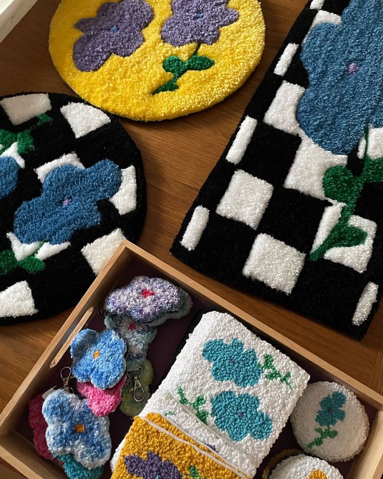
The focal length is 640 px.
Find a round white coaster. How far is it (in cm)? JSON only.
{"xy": [330, 422], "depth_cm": 76.2}
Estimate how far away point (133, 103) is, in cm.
93.4
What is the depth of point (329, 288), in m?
0.840
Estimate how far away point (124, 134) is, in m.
0.924
